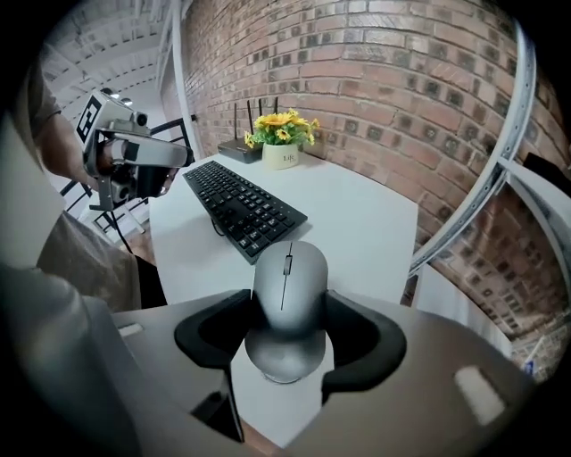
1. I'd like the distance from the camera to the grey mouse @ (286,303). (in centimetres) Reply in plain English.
About 9.4 cm from the camera.
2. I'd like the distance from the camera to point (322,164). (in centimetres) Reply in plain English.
About 46.1 cm from the camera.
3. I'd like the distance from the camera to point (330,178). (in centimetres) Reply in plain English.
About 39.2 cm from the camera.
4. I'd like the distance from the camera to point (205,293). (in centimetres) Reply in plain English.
About 17.5 cm from the camera.
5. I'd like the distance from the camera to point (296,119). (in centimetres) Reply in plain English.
About 33.2 cm from the camera.
